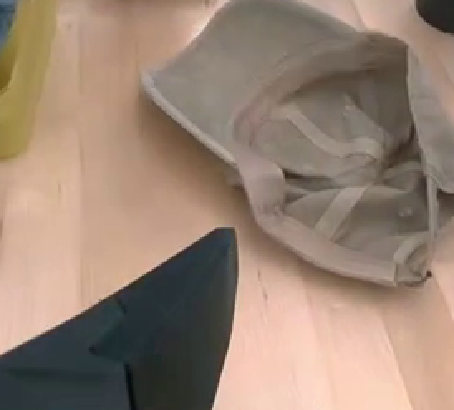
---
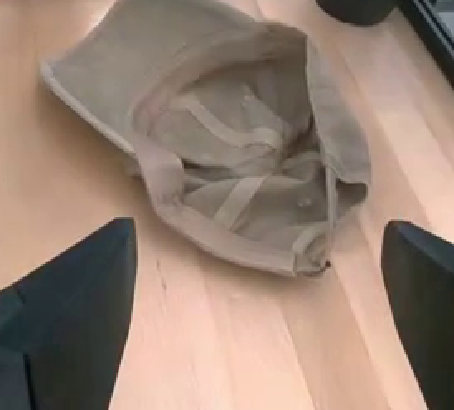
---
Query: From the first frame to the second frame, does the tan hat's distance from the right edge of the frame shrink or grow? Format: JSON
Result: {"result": "grow"}
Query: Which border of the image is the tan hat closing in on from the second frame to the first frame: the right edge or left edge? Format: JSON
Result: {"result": "right edge"}
